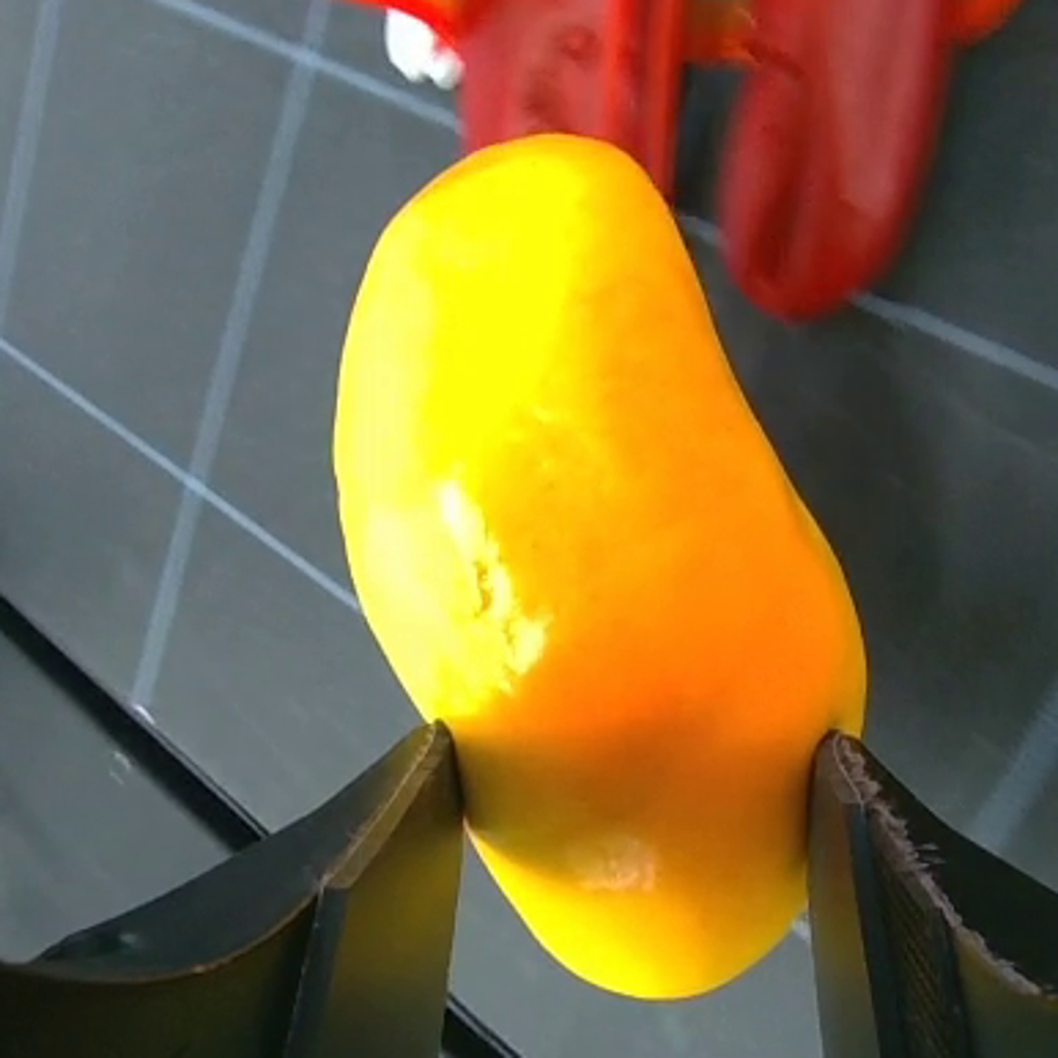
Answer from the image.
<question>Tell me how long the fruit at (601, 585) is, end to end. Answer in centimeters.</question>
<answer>approx. 11.0 cm</answer>
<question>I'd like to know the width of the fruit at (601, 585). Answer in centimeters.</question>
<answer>approx. 5.5 cm</answer>
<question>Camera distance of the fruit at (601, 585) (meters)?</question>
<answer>approx. 0.125 m</answer>
